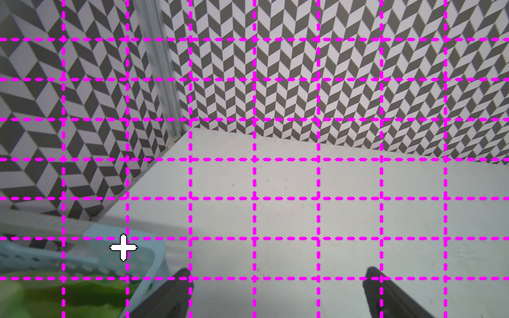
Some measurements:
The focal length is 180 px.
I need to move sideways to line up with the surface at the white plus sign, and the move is 12 cm to the left.
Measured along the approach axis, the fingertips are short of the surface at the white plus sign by 4 cm.
